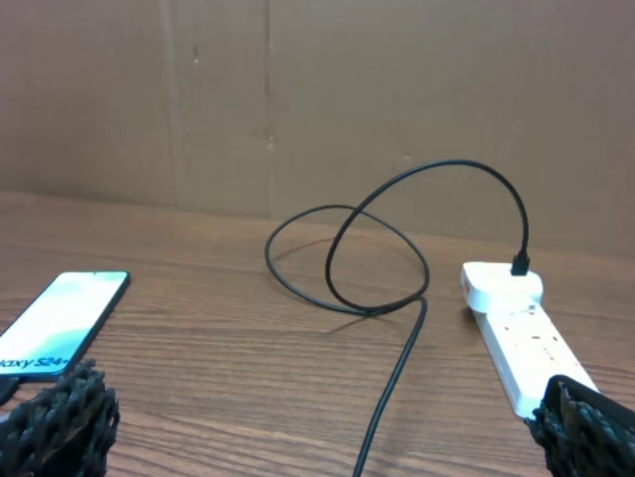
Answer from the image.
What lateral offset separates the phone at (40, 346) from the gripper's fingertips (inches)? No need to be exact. Around 10 inches to the left.
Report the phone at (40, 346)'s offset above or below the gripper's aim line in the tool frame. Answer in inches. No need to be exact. It's 6 inches down in the gripper's frame.
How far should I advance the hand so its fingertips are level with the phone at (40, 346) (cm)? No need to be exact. Around 21 centimetres forward.
